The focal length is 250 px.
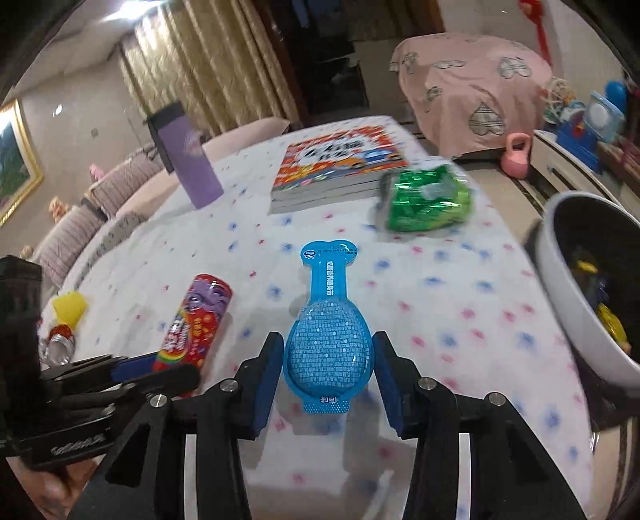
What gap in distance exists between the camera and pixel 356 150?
296mm

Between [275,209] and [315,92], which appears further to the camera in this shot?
[315,92]

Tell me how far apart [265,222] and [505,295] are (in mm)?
253

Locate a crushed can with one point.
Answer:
(60, 344)

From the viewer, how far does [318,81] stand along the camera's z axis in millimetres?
2573

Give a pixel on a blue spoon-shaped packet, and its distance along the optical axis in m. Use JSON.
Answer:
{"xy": [328, 332], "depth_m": 0.106}

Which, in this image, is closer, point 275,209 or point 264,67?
point 275,209

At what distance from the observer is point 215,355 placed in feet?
0.57

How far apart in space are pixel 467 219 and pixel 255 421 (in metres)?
0.22

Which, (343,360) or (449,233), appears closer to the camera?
(343,360)

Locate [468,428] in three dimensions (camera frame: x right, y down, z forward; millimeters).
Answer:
(47, 50, 59)

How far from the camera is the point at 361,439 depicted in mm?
111

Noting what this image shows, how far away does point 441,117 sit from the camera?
0.94 meters

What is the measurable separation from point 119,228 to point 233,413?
5.957ft

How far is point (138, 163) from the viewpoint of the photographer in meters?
1.68

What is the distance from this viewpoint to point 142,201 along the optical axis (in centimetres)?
135.4

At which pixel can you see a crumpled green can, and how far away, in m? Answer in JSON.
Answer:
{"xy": [428, 198], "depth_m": 0.192}

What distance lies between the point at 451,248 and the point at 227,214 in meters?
0.29

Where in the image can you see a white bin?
(560, 288)

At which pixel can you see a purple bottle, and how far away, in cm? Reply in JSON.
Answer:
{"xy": [188, 160], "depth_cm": 31.9}

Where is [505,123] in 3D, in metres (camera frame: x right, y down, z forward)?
(0.913, -0.762, 0.815)

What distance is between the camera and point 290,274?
211mm
